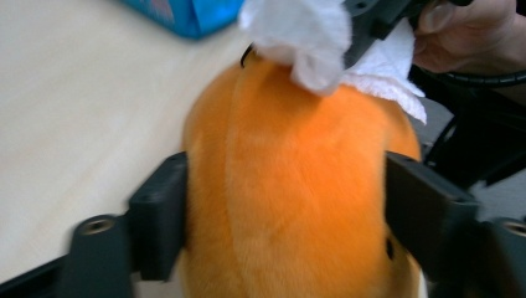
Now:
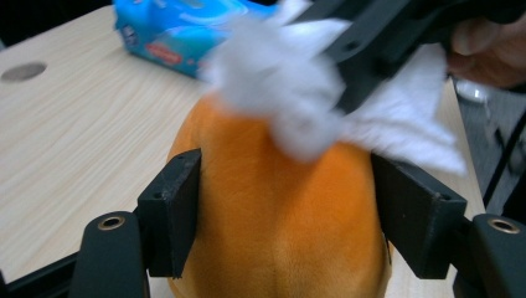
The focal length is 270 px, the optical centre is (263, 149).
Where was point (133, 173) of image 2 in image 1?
[52, 109]
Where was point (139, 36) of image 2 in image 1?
out of view
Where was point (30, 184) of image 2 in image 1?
out of view
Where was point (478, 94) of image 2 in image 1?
hidden
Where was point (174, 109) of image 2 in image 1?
[113, 45]
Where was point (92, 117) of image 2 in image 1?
out of view
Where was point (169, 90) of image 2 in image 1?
[108, 21]
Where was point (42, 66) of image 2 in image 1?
out of view
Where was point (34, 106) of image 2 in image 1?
out of view
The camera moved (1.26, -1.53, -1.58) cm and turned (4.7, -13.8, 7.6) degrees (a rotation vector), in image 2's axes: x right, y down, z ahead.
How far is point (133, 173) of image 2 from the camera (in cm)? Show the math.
Same point in image 1: (52, 109)
Lens distortion: small
Without the rotation = (52, 109) rotated by (-4.7, 13.8, -7.6) degrees = (141, 156)
Shift in y = 156 - 173 = -17 px
Pixels from centre = 156 - 149 = 7 px
Depth = (focal length * move down - pixels from centre * move ahead) / shift = (270 * (-1.53) - 7 * (-1.58)) / (-17) = (-413.1 - (-11.06)) / (-17) = -402.04 / (-17) = 23.6 cm
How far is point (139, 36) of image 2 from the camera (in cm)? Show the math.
Same point in image 1: out of view, so can't triangulate
Depth by eye ~ 33.0 cm
